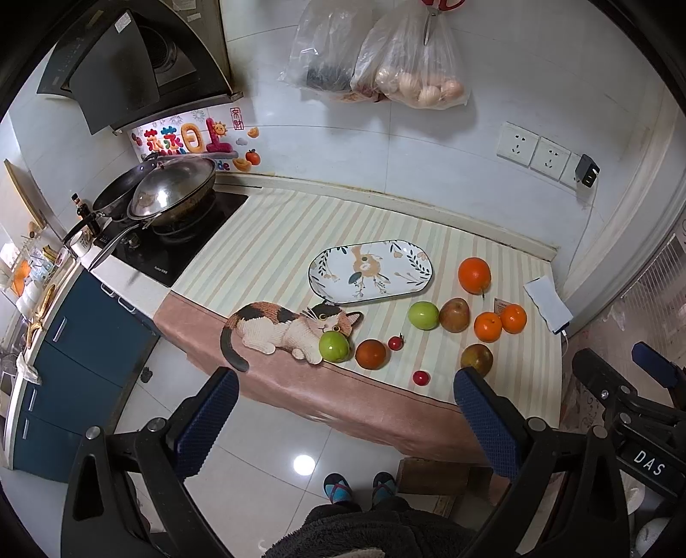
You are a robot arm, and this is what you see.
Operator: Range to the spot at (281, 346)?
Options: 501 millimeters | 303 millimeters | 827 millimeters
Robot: 501 millimeters
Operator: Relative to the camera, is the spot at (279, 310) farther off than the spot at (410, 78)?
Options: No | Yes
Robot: Yes
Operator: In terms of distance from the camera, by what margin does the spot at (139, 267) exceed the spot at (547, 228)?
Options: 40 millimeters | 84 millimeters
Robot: 84 millimeters
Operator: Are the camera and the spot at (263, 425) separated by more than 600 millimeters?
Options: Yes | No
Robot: Yes
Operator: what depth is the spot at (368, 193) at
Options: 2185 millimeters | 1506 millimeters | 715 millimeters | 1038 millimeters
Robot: 715 millimeters
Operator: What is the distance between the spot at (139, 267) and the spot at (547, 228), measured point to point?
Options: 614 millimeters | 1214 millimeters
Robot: 1214 millimeters
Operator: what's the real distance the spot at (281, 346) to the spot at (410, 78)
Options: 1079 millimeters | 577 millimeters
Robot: 577 millimeters
